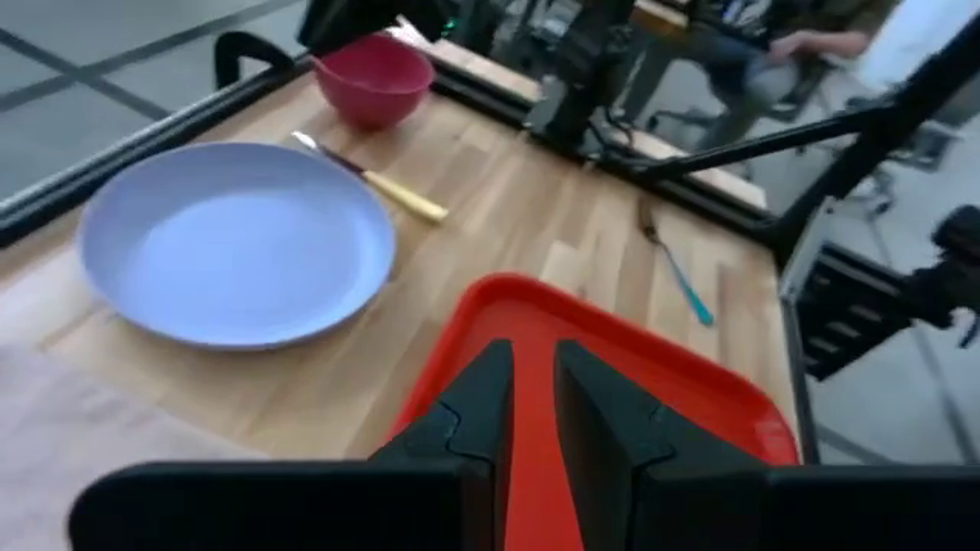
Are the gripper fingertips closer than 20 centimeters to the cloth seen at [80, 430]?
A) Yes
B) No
B
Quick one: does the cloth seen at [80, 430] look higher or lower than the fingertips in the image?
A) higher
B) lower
B
